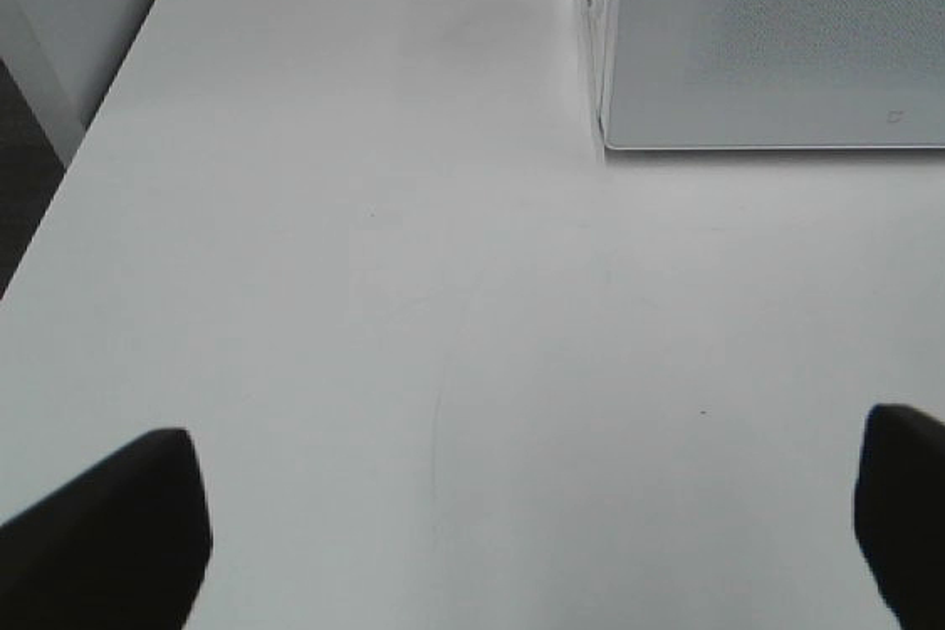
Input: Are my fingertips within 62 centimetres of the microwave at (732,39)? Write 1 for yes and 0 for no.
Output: 1
